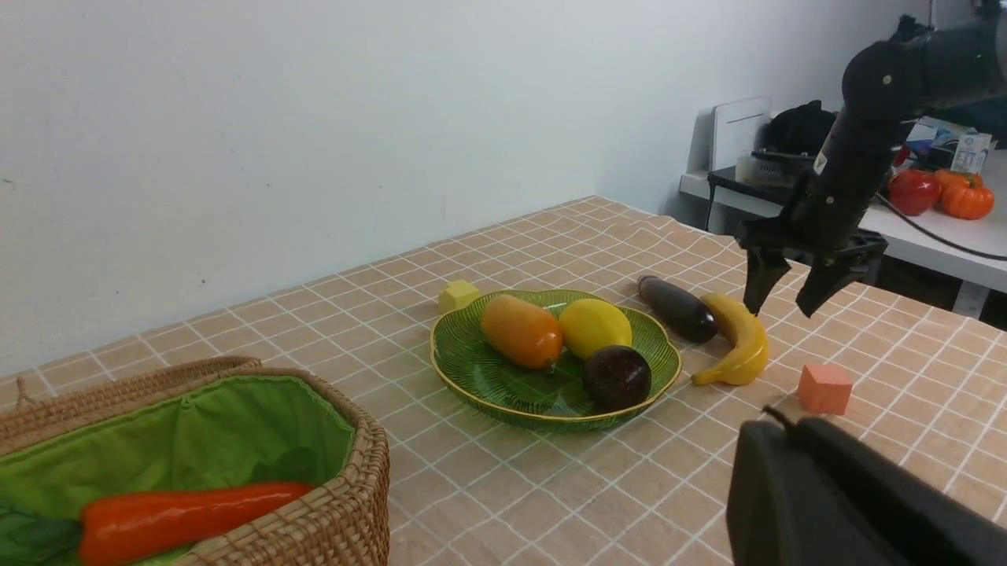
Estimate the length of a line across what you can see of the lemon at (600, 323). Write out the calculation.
Real span: about 6.5 cm
Edge pixels: (563, 335), (624, 316)
Span in pixels = sqrt((624 - 563)^2 + (335 - 316)^2) = 64 px
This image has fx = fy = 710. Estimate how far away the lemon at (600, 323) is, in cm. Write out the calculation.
Depth = focal length * real span / span in pixels = 710 * 6.5 / 64 = 72.1 cm
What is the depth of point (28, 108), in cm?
61.0
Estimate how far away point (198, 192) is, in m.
0.753
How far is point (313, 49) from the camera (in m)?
0.772
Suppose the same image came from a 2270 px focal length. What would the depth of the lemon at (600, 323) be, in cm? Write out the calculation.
Depth = focal length * real span / span in pixels = 2270 * 6.5 / 64 = 230.5 cm
